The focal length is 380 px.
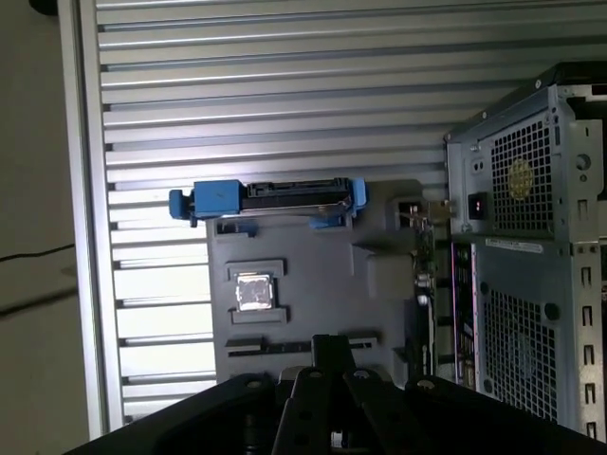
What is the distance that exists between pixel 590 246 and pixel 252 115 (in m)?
0.30

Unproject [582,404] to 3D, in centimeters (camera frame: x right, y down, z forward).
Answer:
(15.7, 9.8, 20.9)

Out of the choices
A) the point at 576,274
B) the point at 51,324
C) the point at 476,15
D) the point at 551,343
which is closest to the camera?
the point at 576,274

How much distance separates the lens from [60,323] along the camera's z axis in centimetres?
115.7

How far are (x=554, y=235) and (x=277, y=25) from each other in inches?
12.37

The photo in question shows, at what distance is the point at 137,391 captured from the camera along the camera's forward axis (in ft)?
1.25

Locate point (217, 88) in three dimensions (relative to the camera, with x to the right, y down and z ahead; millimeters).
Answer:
(-87, -144, 376)

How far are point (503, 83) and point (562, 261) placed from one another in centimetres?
23.8

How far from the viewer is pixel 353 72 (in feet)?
1.24

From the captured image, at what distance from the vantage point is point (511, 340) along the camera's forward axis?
275 millimetres

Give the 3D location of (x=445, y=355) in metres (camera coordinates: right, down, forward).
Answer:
(0.145, 0.128, 0.383)

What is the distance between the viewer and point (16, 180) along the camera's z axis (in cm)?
116.5

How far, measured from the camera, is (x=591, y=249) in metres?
0.21

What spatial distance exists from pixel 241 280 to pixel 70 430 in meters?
1.21

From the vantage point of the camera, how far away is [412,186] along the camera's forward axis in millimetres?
374

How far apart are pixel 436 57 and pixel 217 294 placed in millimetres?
324

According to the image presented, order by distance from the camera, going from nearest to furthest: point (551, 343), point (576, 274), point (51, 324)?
point (576, 274)
point (551, 343)
point (51, 324)

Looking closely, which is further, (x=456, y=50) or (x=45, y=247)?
(x=45, y=247)

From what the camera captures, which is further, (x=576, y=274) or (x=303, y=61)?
(x=303, y=61)

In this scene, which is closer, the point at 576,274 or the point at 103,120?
the point at 576,274

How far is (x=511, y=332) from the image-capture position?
27.6cm

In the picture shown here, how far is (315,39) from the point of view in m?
0.38

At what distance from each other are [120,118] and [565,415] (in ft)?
1.43
